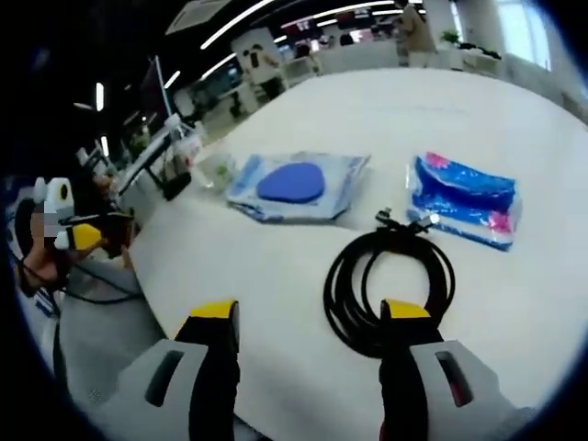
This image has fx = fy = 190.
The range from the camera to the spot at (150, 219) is 43.7 cm.
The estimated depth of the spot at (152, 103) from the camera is 41.4 cm.
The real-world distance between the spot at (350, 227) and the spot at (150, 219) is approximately 54.2 cm.
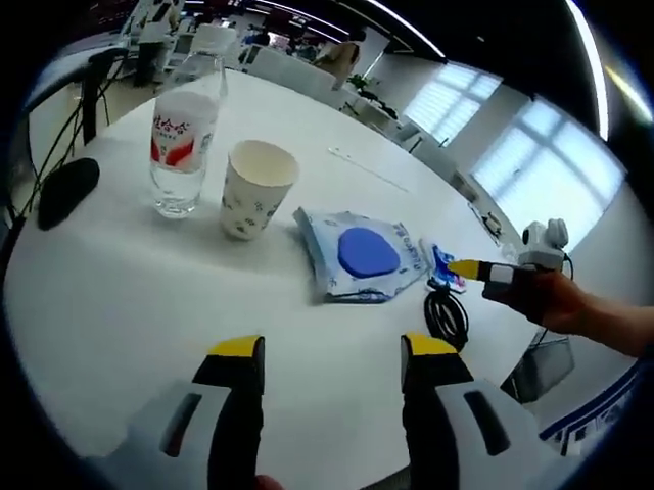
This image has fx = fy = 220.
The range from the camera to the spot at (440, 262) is 36.7 cm.
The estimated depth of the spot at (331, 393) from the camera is 14.9 cm.
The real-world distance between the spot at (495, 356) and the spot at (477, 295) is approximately 16.5 cm.
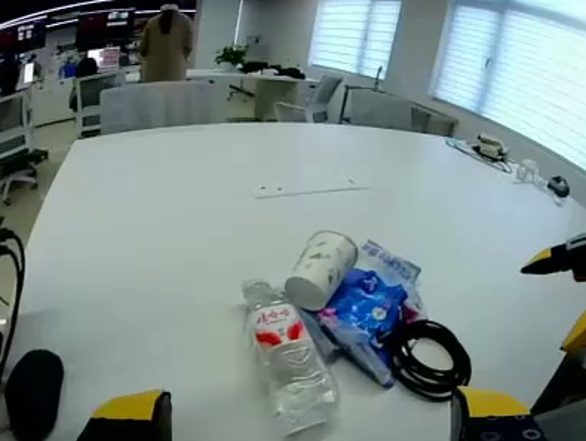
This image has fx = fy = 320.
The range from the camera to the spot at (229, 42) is 517.5 cm.
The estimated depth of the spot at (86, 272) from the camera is 36.2 cm.
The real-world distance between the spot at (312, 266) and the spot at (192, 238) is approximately 21.8 cm.
